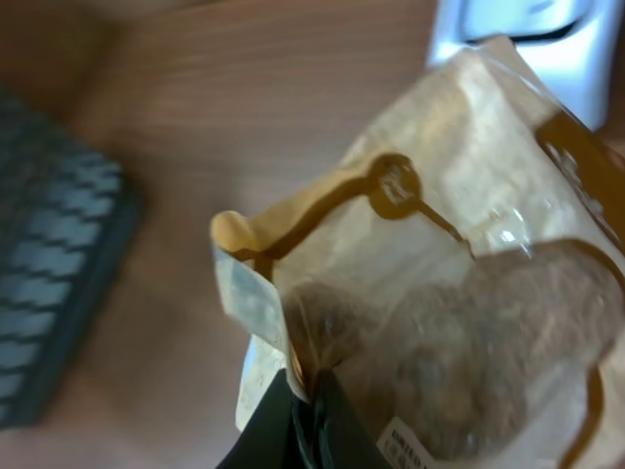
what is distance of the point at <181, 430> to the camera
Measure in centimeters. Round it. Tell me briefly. Measured from the camera, the point at <181, 430> is 35 centimeters away.
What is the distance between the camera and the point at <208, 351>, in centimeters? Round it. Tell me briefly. Along the camera's viewing axis, the point at <208, 351> is 36 centimeters out.
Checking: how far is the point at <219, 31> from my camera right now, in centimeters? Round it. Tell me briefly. The distance from the camera to the point at <219, 31> is 55 centimeters.
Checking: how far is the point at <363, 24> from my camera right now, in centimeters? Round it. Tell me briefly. From the viewpoint of this photo, the point at <363, 24> is 40 centimeters away.
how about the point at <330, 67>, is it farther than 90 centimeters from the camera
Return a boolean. False
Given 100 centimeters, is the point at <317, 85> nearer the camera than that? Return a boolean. True
